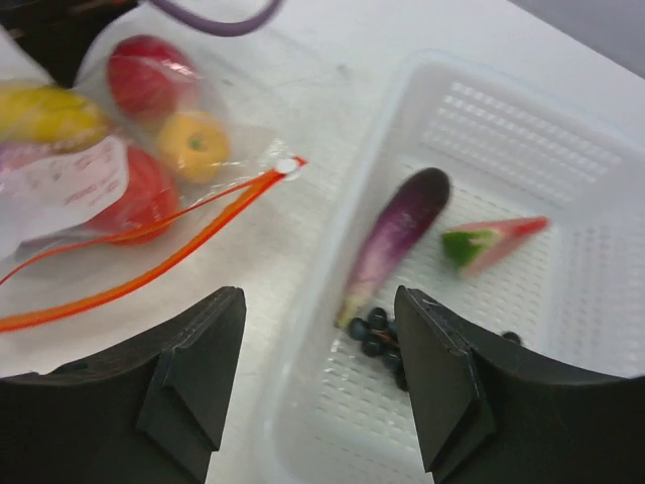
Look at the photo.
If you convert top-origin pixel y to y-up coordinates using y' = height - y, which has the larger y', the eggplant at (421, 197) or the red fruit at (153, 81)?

the red fruit

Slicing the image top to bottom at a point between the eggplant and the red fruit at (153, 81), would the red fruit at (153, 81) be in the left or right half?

left

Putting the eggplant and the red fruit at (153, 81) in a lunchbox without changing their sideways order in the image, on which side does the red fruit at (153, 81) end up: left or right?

left

